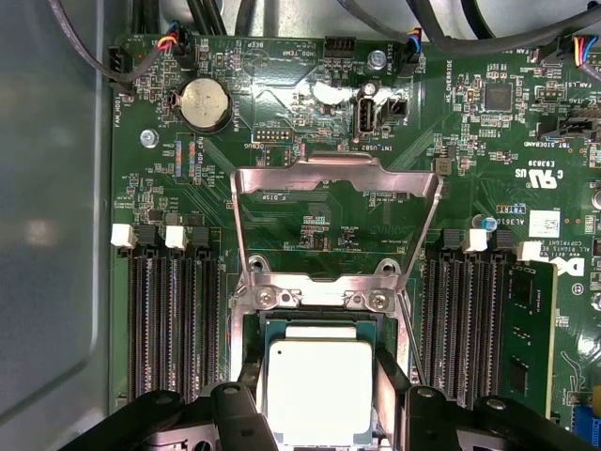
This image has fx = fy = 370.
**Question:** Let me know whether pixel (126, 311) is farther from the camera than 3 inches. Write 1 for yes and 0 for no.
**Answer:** 1

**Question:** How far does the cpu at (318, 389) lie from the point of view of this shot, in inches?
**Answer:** 5.8 inches

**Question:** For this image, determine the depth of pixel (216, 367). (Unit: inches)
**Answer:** 6.3 inches

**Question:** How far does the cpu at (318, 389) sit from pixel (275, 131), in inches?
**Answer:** 4.2 inches

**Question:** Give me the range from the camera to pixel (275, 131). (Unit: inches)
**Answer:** 6.2 inches

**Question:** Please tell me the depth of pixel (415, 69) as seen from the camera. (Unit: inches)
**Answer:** 5.9 inches

